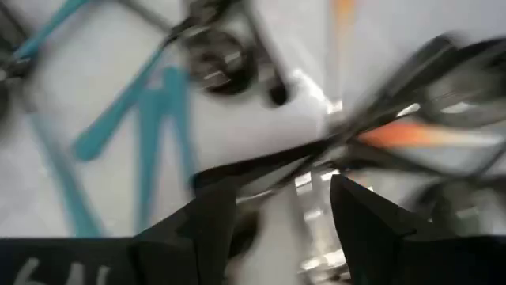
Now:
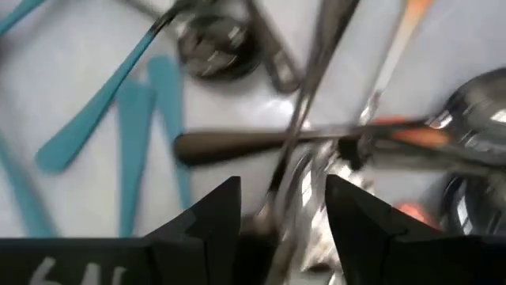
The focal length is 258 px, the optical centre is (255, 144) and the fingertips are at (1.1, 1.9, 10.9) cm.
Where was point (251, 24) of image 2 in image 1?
[252, 40]
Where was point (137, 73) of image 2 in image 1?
[154, 78]
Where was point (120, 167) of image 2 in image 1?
[139, 158]
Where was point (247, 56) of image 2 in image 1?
[246, 70]
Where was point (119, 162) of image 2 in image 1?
[138, 154]
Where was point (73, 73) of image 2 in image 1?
[99, 76]
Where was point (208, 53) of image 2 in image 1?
[214, 67]
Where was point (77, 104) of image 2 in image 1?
[102, 101]
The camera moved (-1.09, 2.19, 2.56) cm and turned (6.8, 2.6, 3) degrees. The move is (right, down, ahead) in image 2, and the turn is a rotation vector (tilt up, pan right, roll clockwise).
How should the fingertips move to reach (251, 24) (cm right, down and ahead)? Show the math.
Same point in image 1: (252, 40)
Lens distortion: small
Corrected for the turn = (252, 40) rotated by (-6.8, -2.6, -3) degrees = (236, 75)
Disparity in y = 75 − 24 = 51 px
Pixels from centre = 75 − 144 = -69 px
Depth = (focal length × move down − pixels from centre × move ahead) / disparity = (258 × 2.19 − (-69) × 2.56) / 51 = (565.02 − (-176.64)) / 51 = 741.66 / 51 = 14.5 cm
Right of the camera = (x − centre x) × depth / focal length = (251 − 255) × 14.5 / 258 = -0.2 cm
Down from the camera = (y − centre y) × depth / focal length = (24 − 144) × 14.5 / 258 = -6.7 cm
Offset = (right, down, depth) − fingertips = (-0.2, -6.7, 14.5) − (1.1, 1.9, 10.9) = (-1.3, -8.6, 3.6) cm
Is that point where the fingertips would close? no
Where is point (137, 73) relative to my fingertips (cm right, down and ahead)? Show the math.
Same point in image 1: (154, 78)
Lens distortion: small
Corrected for the turn = (154, 78) rotated by (-6.8, -2.6, -3) degrees = (140, 114)
Disparity in y = 114 − 73 = 41 px
Pixels from centre = 114 − 144 = -30 px
Depth = (focal length × move down − pixels from centre × move ahead) / disparity = (258 × 2.19 − (-30) × 2.56) / 41 = (565.02 − (-76.8)) / 41 = 641.82 / 41 = 15.7 cm
Right of the camera = (x − centre x) × depth / focal length = (137 − 255) × 15.7 / 258 = -7.2 cm
Down from the camera = (y − centre y) × depth / focal length = (73 − 144) × 15.7 / 258 = -4.3 cm
Offset = (right, down, depth) − fingertips = (-7.2, -4.3, 15.7) − (1.1, 1.9, 10.9) = (-8.3, -6.2, 4.8) cm
Is that point where the fingertips would close? no
